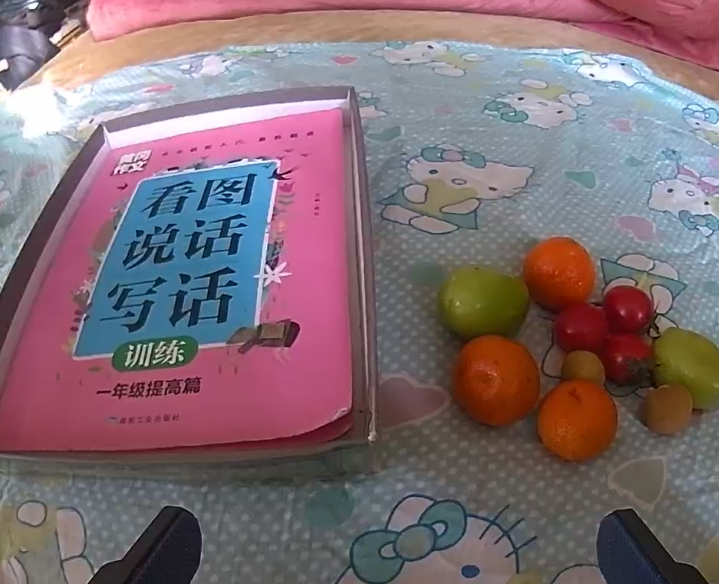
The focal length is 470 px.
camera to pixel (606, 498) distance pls around 179 mm
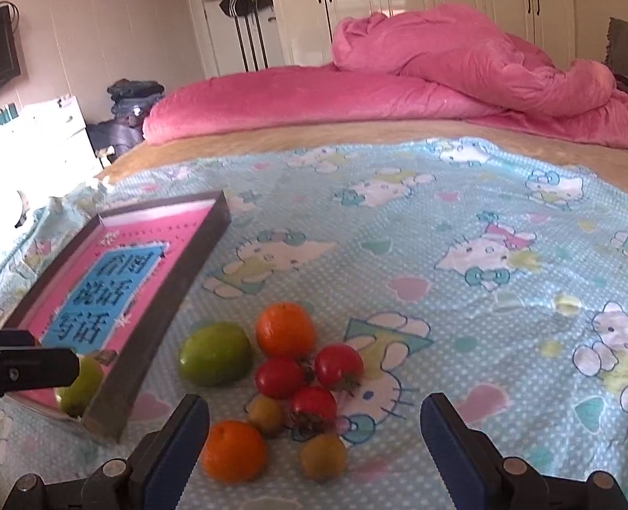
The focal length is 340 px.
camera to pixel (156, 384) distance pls around 223 mm
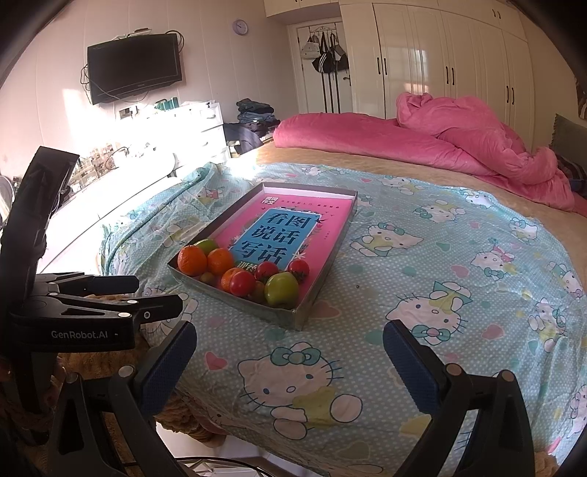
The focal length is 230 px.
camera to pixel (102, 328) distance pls around 81 mm
